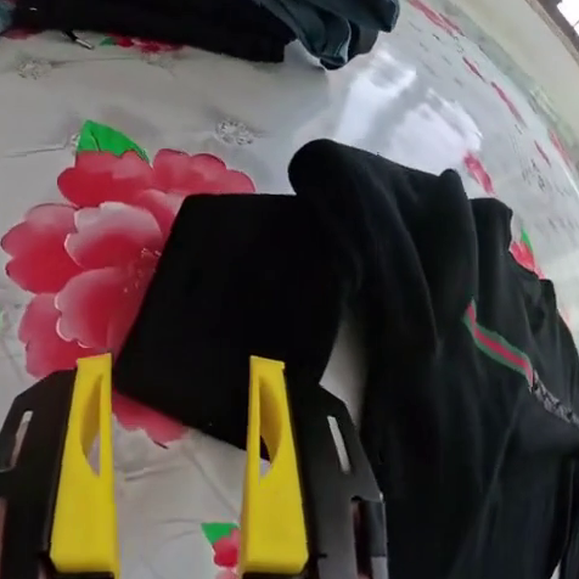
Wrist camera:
In the actual world, point (38, 342) is how far from point (330, 509), in cm?
=> Between point (38, 342) and point (330, 509), the distance is 17.2 cm.
How far away from the viewer does point (190, 112) sit, in cm?
=> The estimated depth of point (190, 112) from the camera is 26.8 cm.
Now determine: point (38, 342) or point (249, 183), which is farther from the camera?
=> Measured from the camera, the farther of point (38, 342) and point (249, 183) is point (249, 183).
farther from camera: point (448, 543) or point (330, 509)?
=> Of point (448, 543) and point (330, 509), the one with the larger depth is point (448, 543).
